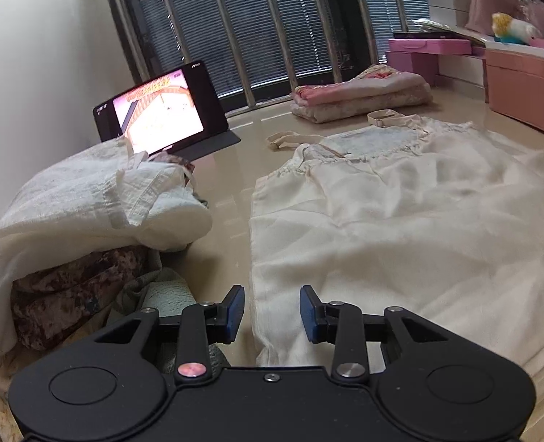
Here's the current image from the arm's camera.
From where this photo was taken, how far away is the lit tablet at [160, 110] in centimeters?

About 53.7 centimetres.

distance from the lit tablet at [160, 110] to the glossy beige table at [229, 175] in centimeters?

About 31.6 centimetres.

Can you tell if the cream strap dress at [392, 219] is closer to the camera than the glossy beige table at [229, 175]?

Yes.

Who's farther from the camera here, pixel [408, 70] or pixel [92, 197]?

Pixel [408, 70].

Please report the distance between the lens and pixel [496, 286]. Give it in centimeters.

About 12.6 centimetres.

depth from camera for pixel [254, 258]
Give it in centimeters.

About 21.0 centimetres.

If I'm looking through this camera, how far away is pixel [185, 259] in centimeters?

About 23.8 centimetres.

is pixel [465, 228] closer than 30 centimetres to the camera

Yes.

